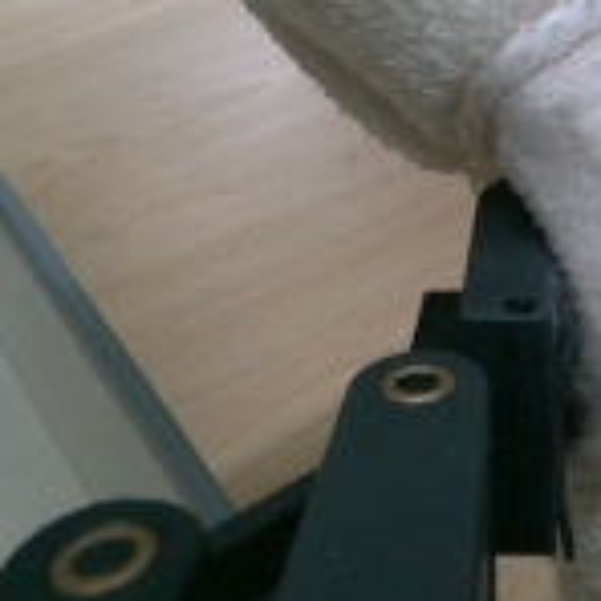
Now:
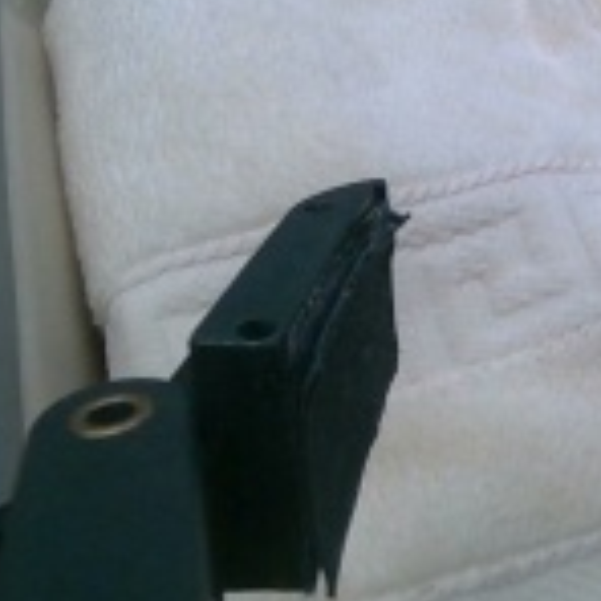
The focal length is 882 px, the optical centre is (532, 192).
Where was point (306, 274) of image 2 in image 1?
on the gripper
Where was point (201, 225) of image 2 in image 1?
out of view
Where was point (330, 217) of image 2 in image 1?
on the gripper
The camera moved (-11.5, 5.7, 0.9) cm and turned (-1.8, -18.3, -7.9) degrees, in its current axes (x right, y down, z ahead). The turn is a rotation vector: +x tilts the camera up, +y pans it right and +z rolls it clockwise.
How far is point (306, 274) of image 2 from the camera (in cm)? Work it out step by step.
Match in image 1: it moves with the camera, so can't triangulate
Depth ≈ 8.0 cm
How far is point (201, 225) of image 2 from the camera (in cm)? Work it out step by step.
Match in image 1: out of view, so can't triangulate
Depth ≈ 17.9 cm
